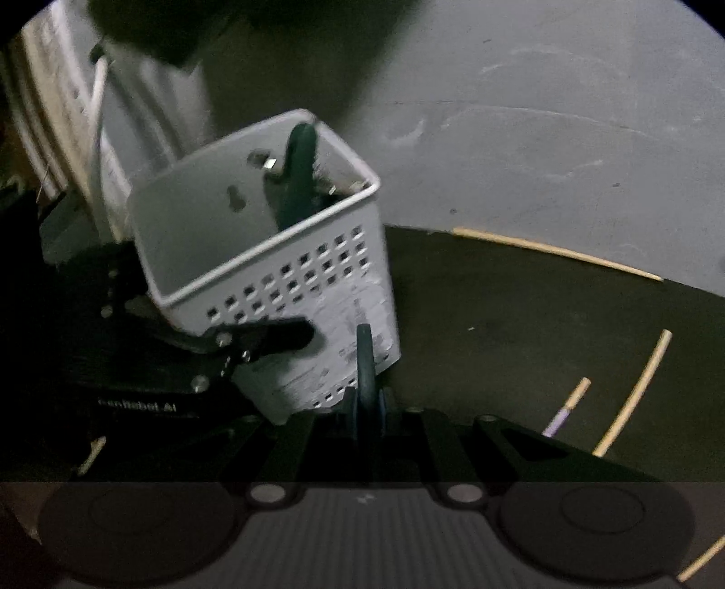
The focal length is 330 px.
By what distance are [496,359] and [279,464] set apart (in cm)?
20.2

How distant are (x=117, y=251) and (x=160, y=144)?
39.7 centimetres

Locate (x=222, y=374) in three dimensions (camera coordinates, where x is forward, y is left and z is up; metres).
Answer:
(0.126, 0.058, -0.024)

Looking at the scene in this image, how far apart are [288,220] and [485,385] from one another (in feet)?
0.549

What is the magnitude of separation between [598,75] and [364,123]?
0.227m

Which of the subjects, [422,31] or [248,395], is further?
[422,31]

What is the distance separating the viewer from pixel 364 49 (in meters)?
0.235

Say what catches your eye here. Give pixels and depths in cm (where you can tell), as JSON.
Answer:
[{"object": "dark mat", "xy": [499, 340], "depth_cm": 24.7}, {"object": "thin dark green utensil", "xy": [365, 358]}, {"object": "basket", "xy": [272, 272], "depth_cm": 14.6}, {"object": "white cable", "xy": [98, 150]}]

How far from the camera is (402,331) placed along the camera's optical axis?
273 mm

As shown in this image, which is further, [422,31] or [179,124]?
[179,124]

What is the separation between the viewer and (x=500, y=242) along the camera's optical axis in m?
0.333

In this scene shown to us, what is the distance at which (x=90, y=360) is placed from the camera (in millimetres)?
99

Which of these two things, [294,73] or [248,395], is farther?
[294,73]

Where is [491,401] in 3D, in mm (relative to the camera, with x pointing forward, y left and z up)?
(212, -85, -59)

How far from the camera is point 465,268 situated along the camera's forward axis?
31.4cm

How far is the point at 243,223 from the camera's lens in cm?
19.8

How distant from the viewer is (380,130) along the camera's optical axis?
0.296m

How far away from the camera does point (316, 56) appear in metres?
0.255
